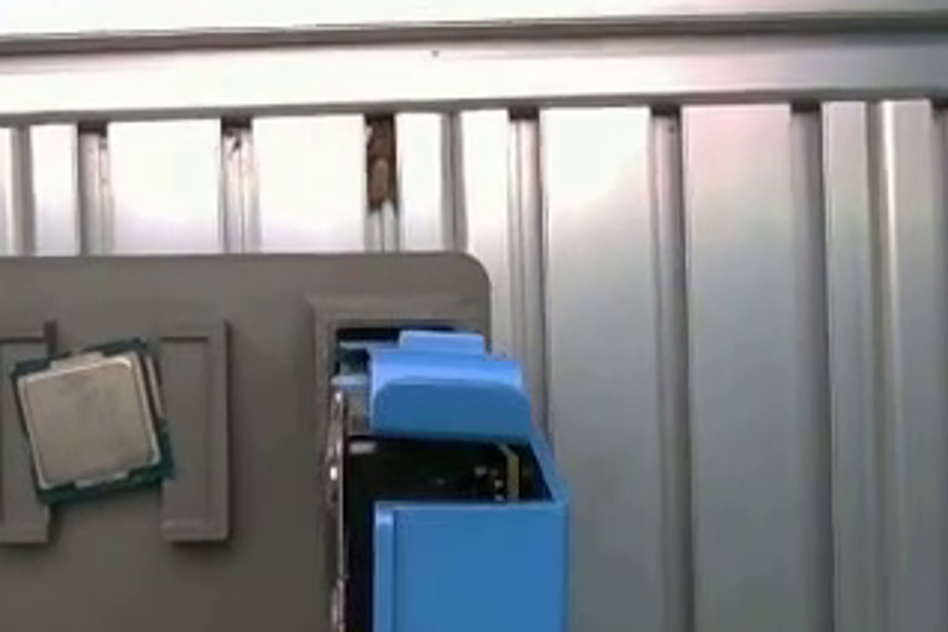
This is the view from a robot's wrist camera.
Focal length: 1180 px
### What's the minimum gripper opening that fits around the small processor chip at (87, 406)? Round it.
4 cm.

